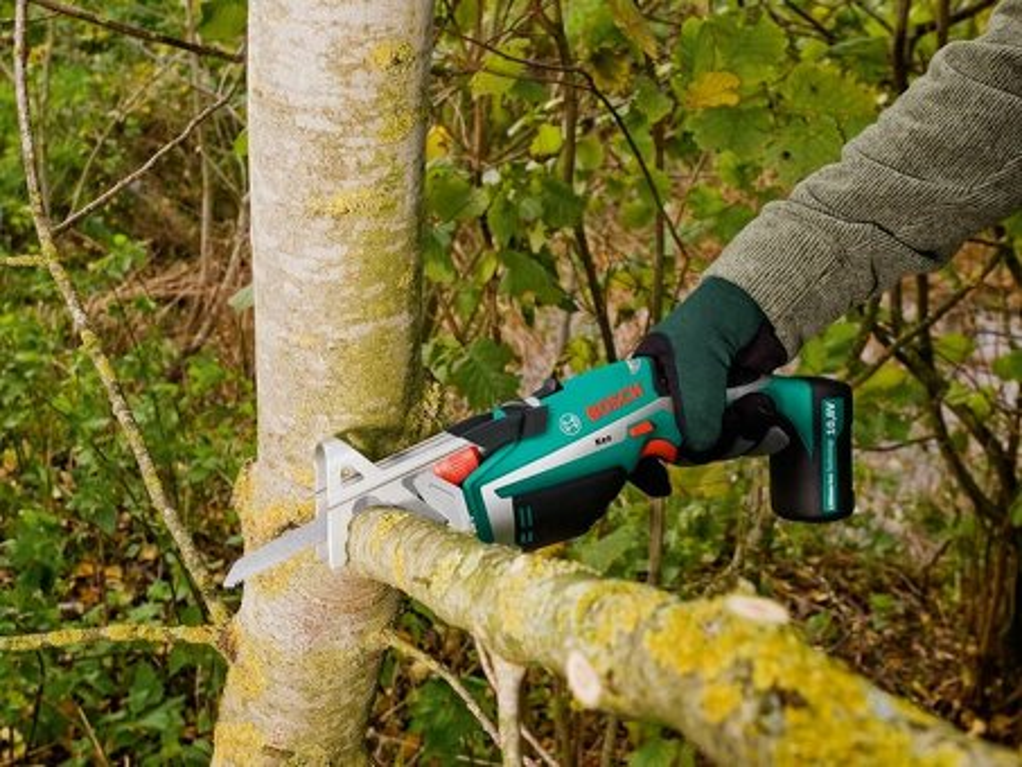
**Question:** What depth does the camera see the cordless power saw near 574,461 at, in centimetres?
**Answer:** Its depth is about 119.0 cm.

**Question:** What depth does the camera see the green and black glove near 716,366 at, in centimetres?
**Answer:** Its depth is about 126.7 cm.

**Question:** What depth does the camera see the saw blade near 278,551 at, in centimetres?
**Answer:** Its depth is about 103.7 cm.

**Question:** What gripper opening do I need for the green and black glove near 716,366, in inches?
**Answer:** Somewhere near 4.7 in.

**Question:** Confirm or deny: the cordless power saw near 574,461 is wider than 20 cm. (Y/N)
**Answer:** N

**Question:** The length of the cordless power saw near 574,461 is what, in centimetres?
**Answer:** Probably 46.5 cm.

